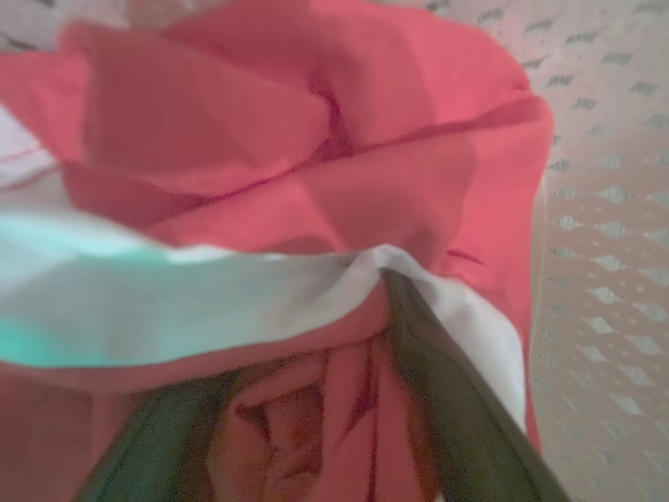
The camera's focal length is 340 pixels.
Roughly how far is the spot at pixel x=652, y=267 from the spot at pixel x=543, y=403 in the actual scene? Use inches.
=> The distance is about 4.4 inches.
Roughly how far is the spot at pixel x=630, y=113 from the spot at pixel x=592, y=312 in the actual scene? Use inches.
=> The distance is about 4.7 inches.
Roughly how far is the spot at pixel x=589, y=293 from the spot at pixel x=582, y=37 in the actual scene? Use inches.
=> The distance is about 5.7 inches.
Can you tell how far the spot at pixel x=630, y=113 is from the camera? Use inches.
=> It's about 7.1 inches away.
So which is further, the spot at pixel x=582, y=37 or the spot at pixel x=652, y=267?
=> The spot at pixel x=652, y=267 is further.
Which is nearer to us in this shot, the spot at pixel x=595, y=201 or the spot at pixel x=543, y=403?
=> The closer one is the spot at pixel x=595, y=201.
